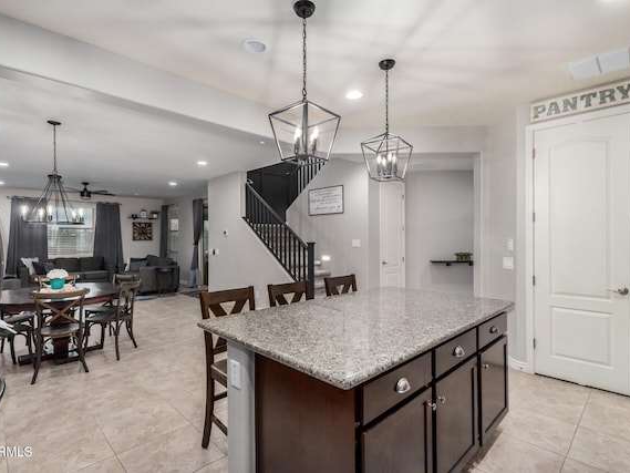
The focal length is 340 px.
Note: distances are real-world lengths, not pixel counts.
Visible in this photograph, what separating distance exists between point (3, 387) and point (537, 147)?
442 cm

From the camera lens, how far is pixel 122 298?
13.8 feet

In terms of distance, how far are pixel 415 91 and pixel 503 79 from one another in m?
0.71

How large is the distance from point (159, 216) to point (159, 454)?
9304 mm

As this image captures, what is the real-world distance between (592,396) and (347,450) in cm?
296

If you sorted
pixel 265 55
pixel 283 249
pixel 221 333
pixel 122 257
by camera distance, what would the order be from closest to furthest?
1. pixel 221 333
2. pixel 265 55
3. pixel 283 249
4. pixel 122 257

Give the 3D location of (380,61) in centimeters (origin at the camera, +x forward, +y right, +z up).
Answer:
(255, 49, 132)

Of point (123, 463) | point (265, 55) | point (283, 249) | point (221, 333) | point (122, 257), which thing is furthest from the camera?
point (122, 257)

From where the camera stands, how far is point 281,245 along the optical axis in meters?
5.71

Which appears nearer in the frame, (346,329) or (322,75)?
(346,329)

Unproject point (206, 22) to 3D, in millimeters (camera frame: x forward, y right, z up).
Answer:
(2075, -676, 1326)

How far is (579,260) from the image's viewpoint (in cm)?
316

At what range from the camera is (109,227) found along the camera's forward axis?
361 inches

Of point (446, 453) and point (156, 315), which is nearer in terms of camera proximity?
point (446, 453)

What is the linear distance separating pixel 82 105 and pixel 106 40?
1.23 meters

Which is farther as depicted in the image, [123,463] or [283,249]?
[283,249]

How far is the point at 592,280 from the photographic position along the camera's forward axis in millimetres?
3093

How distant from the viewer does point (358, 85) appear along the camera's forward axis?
298cm

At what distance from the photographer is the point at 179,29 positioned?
7.02 ft

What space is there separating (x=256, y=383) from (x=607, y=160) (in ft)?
11.3

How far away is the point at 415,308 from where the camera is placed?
2230mm

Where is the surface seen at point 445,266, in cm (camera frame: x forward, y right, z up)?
(589, 226, -52)

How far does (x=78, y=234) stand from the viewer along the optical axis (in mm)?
8927
